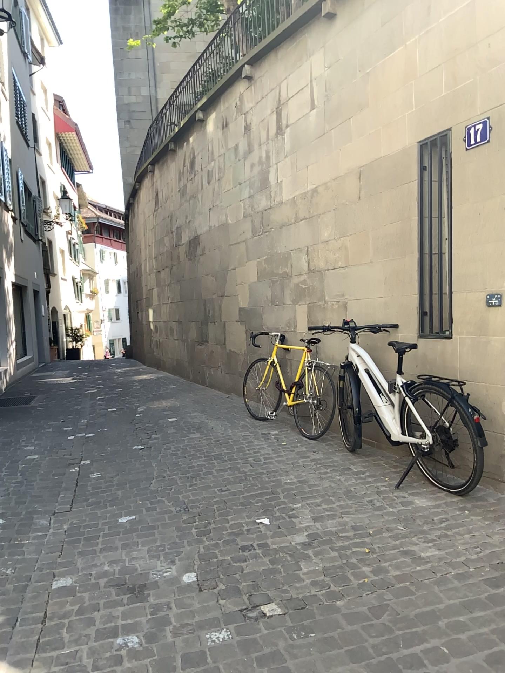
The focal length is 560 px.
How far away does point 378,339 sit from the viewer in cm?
456

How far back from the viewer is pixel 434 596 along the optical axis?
7.71ft

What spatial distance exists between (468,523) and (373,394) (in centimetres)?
128

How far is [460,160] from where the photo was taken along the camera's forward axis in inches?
146

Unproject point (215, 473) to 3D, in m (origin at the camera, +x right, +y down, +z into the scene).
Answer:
(-0.29, 1.06, 4.30)

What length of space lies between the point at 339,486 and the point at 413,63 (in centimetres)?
308

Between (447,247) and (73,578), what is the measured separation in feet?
10.1

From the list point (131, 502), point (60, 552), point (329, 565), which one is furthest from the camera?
point (131, 502)

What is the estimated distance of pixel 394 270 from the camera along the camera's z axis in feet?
14.4

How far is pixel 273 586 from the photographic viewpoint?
2.55 metres

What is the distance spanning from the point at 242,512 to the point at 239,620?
1166mm

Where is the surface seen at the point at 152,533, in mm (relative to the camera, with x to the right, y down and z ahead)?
(-585, 1154, 3256)

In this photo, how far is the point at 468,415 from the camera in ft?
11.1

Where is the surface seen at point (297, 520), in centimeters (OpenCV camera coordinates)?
(25, 108, 328)

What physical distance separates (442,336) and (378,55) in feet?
7.71

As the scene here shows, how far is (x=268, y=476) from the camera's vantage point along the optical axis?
4148mm

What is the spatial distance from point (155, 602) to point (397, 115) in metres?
3.68

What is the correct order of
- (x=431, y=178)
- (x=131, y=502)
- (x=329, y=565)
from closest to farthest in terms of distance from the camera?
(x=329, y=565) → (x=131, y=502) → (x=431, y=178)

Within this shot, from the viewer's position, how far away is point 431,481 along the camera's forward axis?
3.59 metres

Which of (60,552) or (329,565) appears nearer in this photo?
(329,565)

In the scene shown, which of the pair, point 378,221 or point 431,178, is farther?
point 378,221

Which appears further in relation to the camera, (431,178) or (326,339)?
(326,339)

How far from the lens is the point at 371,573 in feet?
8.48
